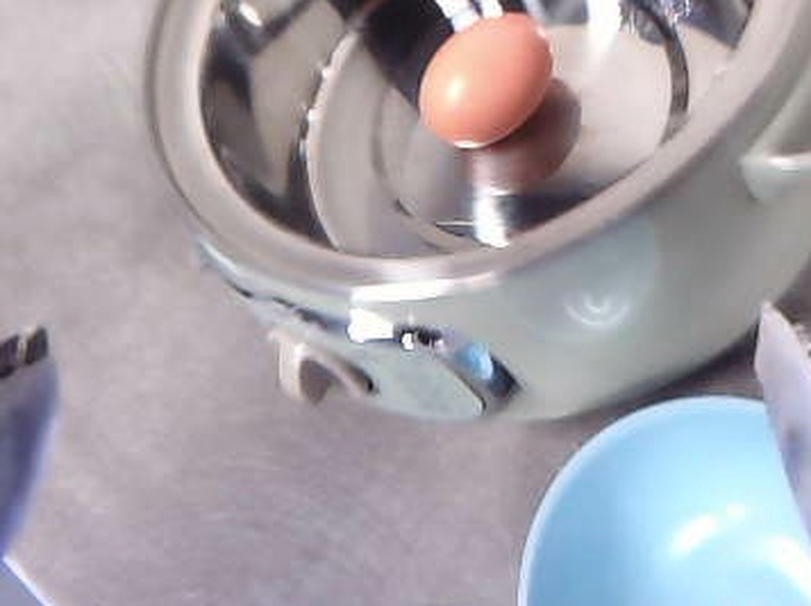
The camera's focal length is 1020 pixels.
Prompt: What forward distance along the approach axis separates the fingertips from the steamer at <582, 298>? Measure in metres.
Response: 0.140 m

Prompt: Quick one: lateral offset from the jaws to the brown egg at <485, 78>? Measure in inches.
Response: right by 1.0 in

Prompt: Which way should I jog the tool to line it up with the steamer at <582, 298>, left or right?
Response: right

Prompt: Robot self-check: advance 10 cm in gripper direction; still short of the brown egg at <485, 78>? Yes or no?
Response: yes

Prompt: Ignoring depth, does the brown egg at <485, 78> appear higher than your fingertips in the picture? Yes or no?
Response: yes

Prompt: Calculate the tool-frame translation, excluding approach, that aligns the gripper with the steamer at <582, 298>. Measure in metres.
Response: right by 0.047 m, down by 0.070 m

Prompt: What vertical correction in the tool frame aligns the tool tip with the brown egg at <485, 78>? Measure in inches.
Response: down by 1.4 in

